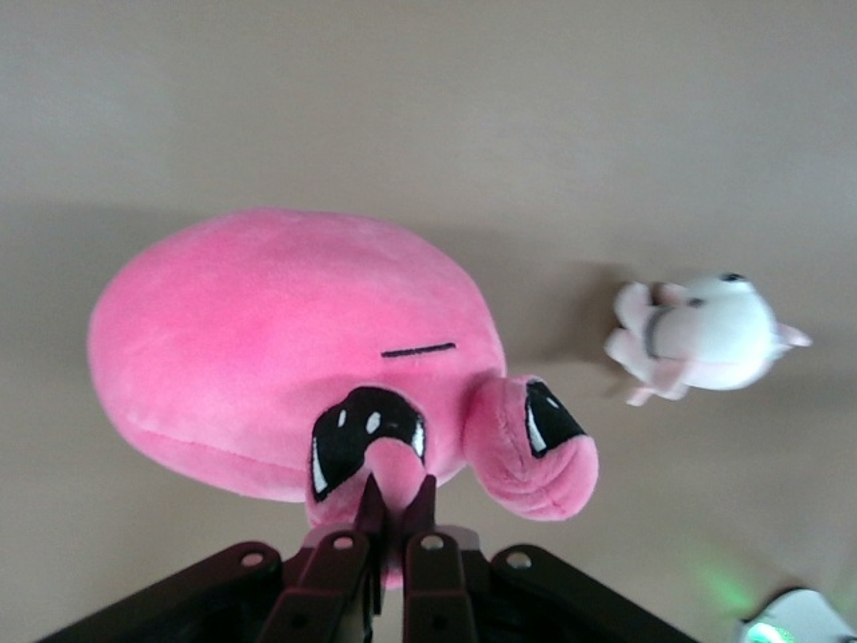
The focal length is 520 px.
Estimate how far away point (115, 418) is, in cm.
17.8
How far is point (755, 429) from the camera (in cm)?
73.8
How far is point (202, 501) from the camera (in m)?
0.55
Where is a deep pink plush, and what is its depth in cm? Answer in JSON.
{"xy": [284, 354], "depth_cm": 18.7}
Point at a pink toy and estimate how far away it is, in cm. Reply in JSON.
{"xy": [713, 335], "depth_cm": 46.9}
